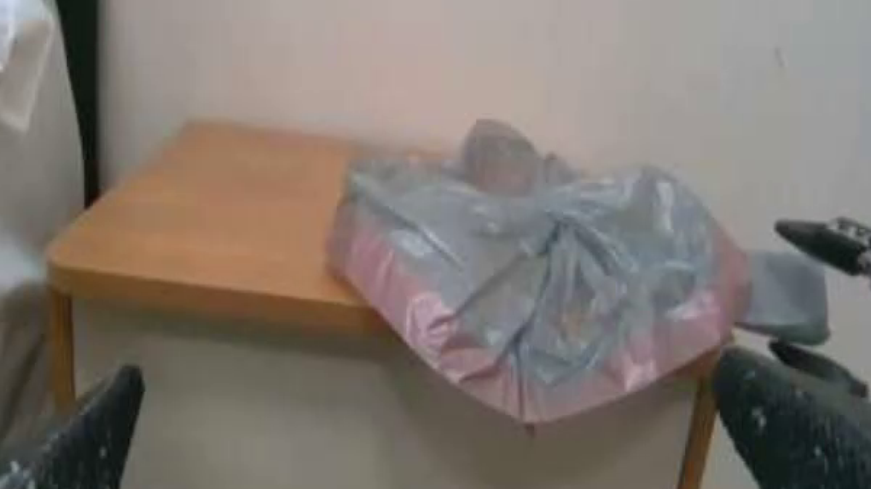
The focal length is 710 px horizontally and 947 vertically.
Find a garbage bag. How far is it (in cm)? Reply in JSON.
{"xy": [553, 286], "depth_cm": 38.7}
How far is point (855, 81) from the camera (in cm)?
69.2
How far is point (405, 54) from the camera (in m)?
0.687
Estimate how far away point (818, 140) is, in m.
0.708
